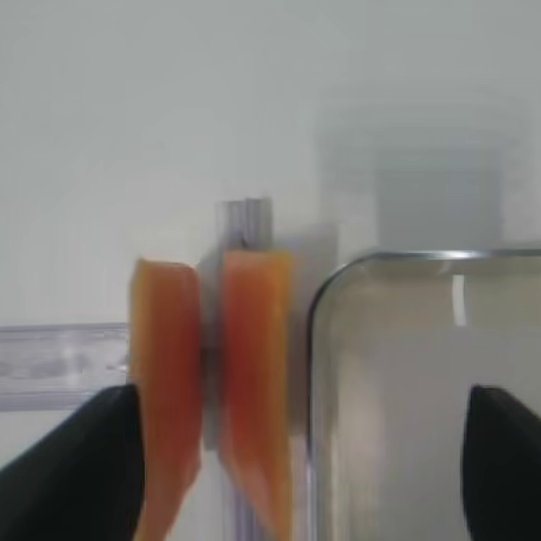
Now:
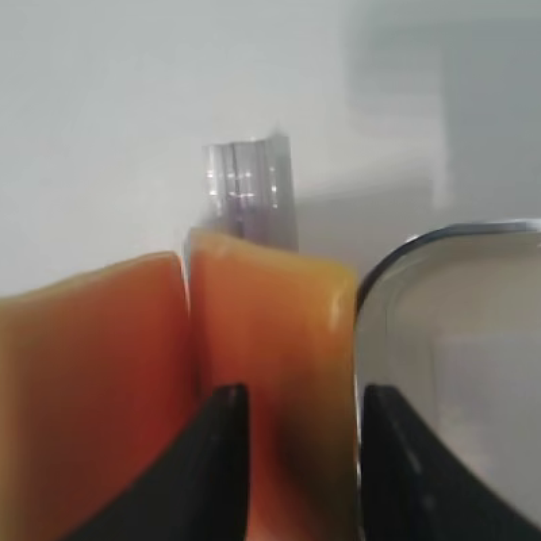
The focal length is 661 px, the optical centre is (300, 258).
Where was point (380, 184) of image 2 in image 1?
[333, 230]
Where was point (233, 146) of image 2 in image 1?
[236, 203]
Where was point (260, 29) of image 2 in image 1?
[256, 129]
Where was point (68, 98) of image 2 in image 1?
[122, 168]
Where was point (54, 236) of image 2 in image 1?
[104, 262]
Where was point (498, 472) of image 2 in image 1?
[411, 428]
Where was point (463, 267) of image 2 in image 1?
[386, 285]
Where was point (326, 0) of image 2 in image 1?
[299, 114]
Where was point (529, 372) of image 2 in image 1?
[429, 356]
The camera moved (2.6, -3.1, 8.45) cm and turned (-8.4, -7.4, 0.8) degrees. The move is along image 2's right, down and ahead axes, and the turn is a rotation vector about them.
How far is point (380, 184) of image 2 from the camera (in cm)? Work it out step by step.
Match in image 1: (333, 230)
Lens distortion: small
Without the rotation = (333, 230) rotated by (8.4, 7.4, -0.8) degrees = (420, 129)
Shift in y = 129 - 184 = -55 px
Pixels from centre = 129 - 258 = -129 px
Depth = (focal length * move down - pixels from centre * move ahead) / shift = (661 * (-3.1) - (-129) * 8.45) / (-55) = (-2049.1 - (-1090.05)) / (-55) = -959.05 / (-55) = 17.4 cm
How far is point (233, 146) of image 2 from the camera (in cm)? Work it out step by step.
Match in image 1: (236, 203)
Lens distortion: small
Without the rotation = (236, 203) rotated by (8.4, 7.4, -0.8) degrees = (320, 104)
Shift in x = 320 - 233 = 87 px
Pixels from centre = 320 - 300 = 20 px
Depth = (focal length * move right - pixels from centre * move ahead) / shift = (661 * 2.6 - 20 * 8.45) / 87 = (1718.6 - 169) / 87 = 1549.6 / 87 = 17.8 cm
